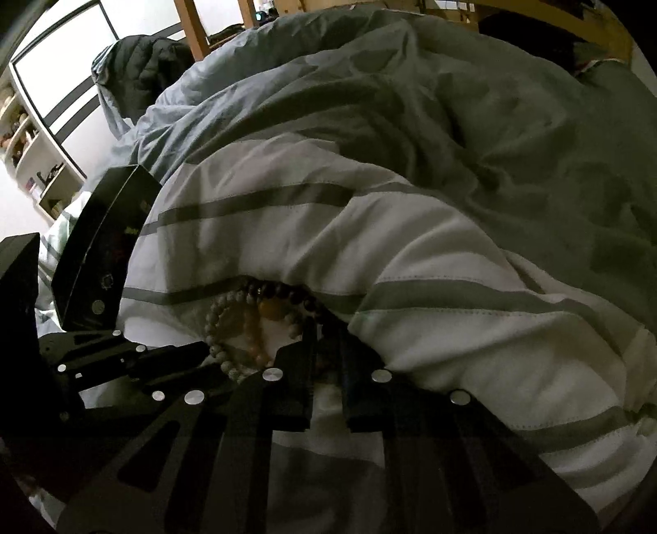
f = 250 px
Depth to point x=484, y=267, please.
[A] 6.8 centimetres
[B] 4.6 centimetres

[A] 6.8 centimetres

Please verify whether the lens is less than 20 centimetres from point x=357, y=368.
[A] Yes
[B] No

[A] Yes

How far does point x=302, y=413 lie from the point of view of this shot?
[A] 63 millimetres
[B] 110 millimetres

[A] 63 millimetres

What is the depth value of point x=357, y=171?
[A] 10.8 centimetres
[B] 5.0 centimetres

[A] 10.8 centimetres

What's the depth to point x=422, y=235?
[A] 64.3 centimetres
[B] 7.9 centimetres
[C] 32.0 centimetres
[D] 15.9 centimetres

[B] 7.9 centimetres

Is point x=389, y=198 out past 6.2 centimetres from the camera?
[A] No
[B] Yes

[B] Yes

